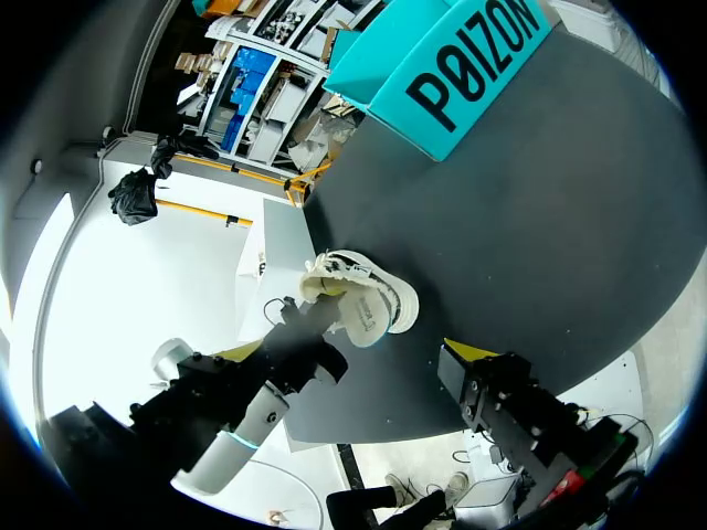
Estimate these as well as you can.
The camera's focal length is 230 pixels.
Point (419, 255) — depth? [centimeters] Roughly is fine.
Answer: 33 centimeters
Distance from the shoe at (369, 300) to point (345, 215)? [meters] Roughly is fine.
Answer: 0.25 meters
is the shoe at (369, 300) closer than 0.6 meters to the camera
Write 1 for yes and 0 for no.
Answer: 1
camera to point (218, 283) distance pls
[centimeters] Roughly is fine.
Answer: 152 centimeters
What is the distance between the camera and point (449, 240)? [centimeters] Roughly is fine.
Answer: 30 centimeters
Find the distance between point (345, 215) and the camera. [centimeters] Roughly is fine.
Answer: 51 centimeters
